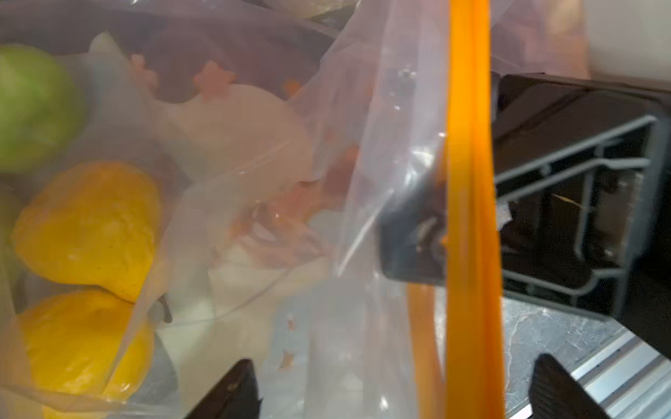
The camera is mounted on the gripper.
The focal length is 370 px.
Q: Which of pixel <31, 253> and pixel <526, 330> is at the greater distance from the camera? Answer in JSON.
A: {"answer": "pixel <526, 330>"}
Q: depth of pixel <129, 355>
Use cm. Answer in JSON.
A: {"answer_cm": 26.0}
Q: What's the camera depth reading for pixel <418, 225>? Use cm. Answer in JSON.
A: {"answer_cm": 9.5}
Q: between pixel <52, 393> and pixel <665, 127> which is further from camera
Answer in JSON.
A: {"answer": "pixel <52, 393>"}
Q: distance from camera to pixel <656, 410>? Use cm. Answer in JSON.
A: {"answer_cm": 34.1}
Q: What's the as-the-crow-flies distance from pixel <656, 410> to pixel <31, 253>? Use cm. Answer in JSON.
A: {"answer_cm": 52.9}
